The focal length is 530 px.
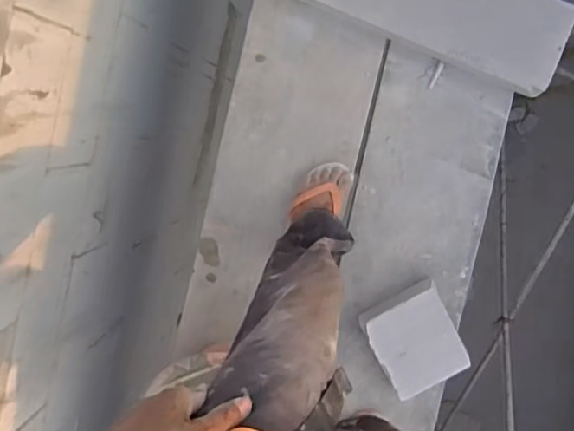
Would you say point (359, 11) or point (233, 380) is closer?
point (233, 380)

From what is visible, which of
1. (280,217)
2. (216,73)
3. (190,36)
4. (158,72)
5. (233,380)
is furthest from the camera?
(216,73)

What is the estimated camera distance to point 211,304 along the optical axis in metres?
1.284

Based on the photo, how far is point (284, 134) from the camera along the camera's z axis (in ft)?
4.064

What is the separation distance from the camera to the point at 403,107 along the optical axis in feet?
3.950

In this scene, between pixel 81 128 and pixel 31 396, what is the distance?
2.127 ft

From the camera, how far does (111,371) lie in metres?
1.899

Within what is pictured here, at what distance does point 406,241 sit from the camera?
1.261 meters

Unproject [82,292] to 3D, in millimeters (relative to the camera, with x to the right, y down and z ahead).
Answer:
(-540, 200, 1530)

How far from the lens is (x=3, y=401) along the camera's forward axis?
4.119 feet

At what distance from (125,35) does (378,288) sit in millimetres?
911

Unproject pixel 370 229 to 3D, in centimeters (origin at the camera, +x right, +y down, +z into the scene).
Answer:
(20.2, 3.0, 124.7)

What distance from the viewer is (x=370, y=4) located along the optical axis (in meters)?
1.138

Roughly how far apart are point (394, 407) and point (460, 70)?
83.1 centimetres

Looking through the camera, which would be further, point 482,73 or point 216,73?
point 216,73

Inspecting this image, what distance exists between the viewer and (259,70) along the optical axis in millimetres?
1214

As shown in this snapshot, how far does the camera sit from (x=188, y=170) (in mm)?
2586

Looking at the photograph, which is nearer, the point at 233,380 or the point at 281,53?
the point at 233,380

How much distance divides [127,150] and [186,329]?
608 millimetres

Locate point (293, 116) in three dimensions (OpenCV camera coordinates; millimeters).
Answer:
(17, -233, 1233)

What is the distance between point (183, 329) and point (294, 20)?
0.756 metres

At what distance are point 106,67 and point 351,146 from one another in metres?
0.630

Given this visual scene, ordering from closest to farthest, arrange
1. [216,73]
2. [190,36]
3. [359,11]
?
[359,11], [190,36], [216,73]
